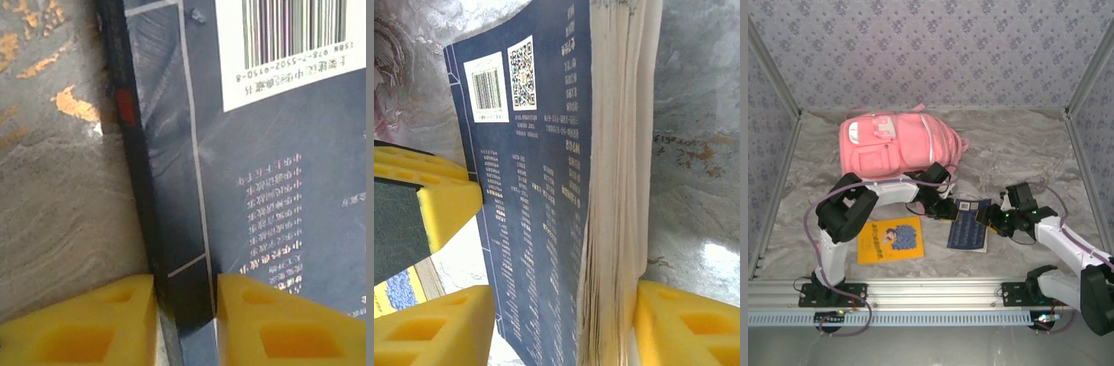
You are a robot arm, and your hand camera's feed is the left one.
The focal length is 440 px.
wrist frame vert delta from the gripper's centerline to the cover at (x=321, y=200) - 1.8 cm up
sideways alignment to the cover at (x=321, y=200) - 2.9 cm right
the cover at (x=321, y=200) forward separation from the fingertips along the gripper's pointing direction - 1.0 cm
